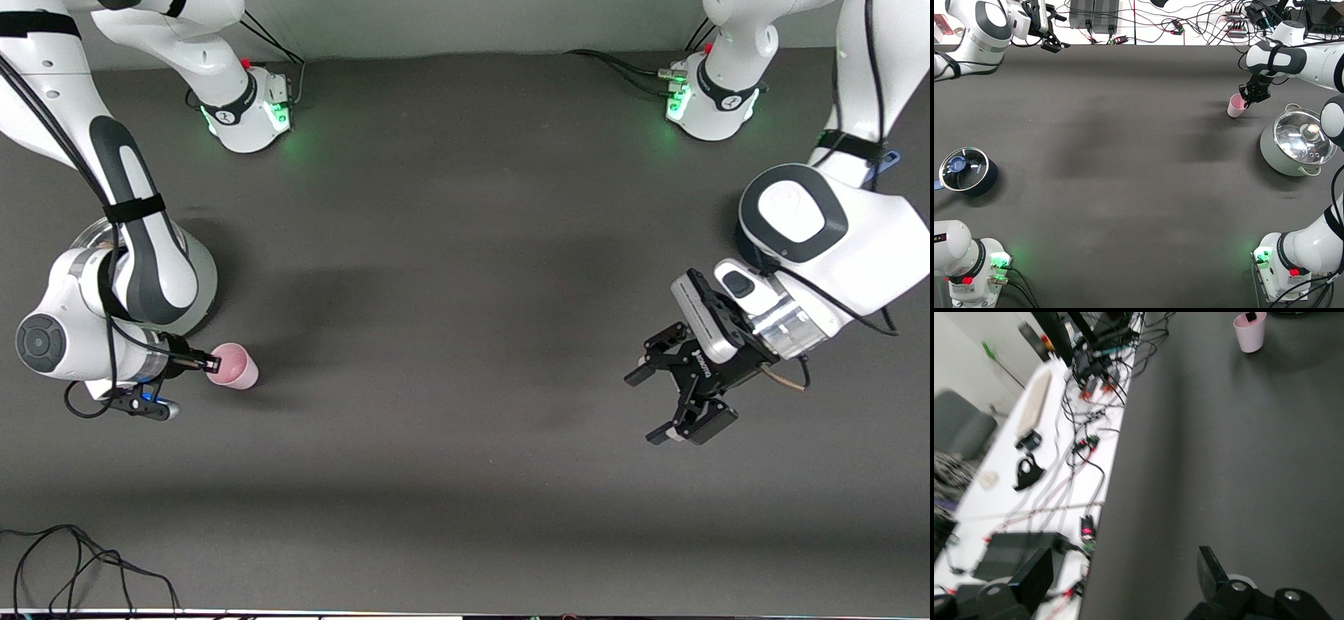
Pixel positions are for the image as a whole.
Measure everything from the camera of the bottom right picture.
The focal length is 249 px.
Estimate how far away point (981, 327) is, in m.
2.11
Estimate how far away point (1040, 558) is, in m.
0.14
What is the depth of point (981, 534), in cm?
78.6
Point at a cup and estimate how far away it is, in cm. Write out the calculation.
Pixel: (1250, 331)
Endpoints: (1236, 332), (1264, 332)
Apparent size = 1264 - 1236 = 28 px
Actual size ~ 7.2 cm
Depth = focal length * actual size / apparent size = 249 * 7.2 / 28 = 64.0 cm
